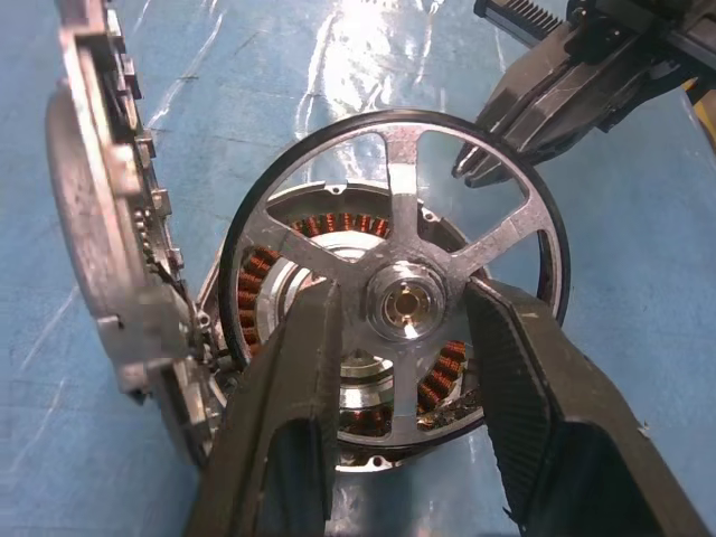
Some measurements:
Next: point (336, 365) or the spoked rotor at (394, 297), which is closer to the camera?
point (336, 365)
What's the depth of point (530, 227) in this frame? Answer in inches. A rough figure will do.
4
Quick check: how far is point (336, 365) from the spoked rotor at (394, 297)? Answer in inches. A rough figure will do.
1
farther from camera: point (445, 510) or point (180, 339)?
point (445, 510)
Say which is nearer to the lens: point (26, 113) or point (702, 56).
point (702, 56)
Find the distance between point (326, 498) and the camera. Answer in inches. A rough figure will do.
3
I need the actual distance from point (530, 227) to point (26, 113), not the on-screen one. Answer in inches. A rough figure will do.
9
